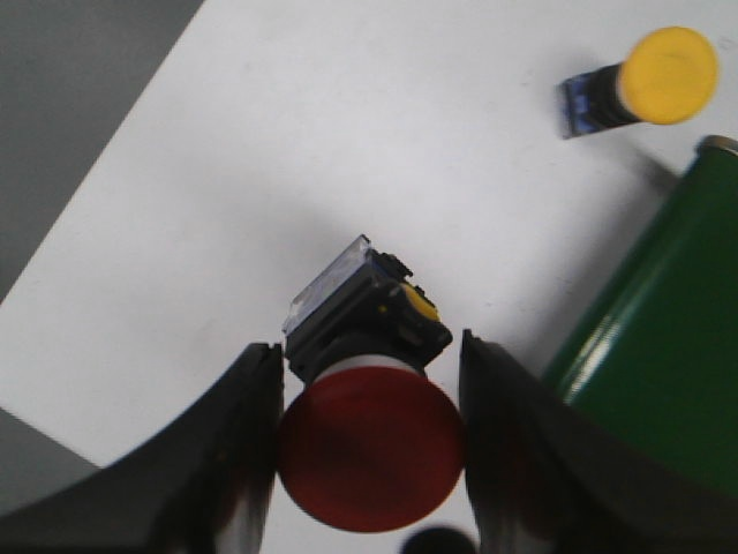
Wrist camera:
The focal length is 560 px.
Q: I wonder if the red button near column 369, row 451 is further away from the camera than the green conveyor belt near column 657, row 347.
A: No.
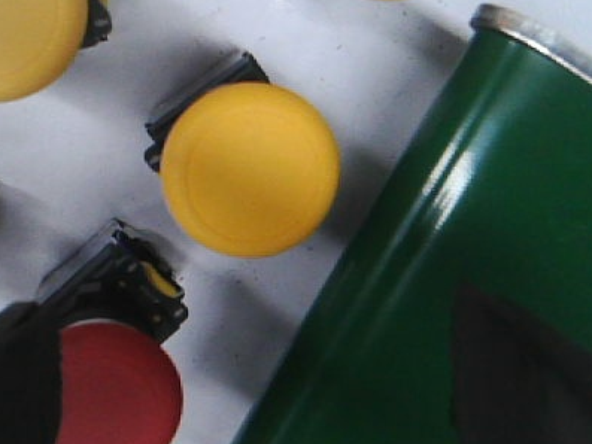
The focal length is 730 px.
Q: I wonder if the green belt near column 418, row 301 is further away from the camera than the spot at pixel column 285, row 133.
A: Yes.
